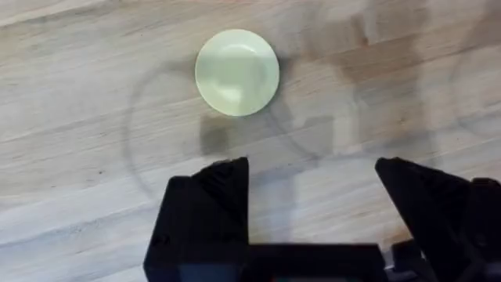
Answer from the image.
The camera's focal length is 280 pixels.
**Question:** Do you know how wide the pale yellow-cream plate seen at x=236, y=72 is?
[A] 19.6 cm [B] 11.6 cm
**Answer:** [B]

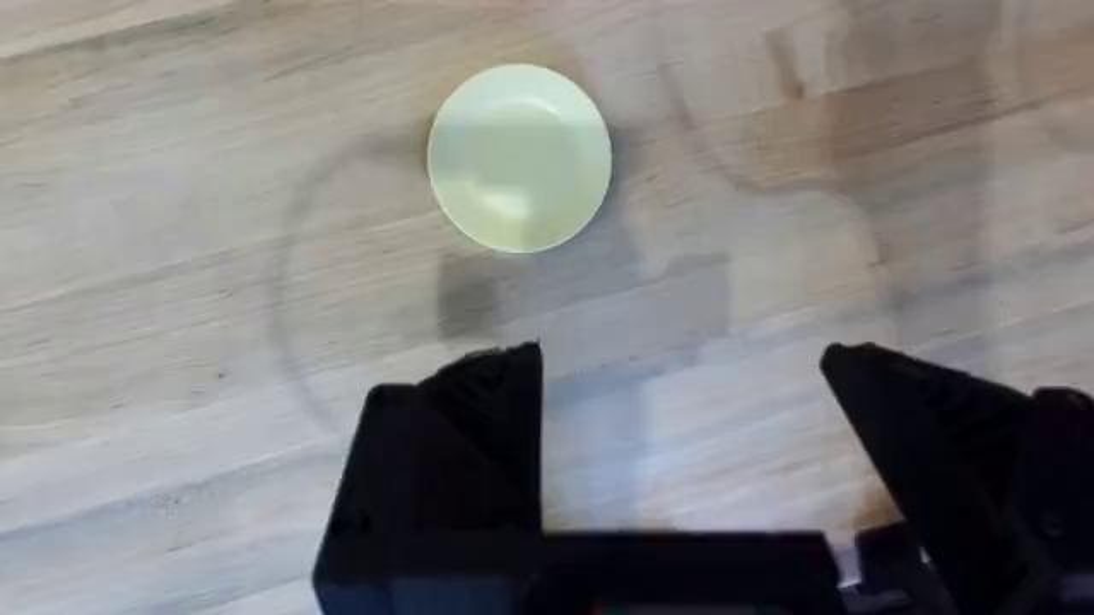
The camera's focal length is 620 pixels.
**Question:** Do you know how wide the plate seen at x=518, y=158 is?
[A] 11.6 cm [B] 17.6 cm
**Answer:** [A]

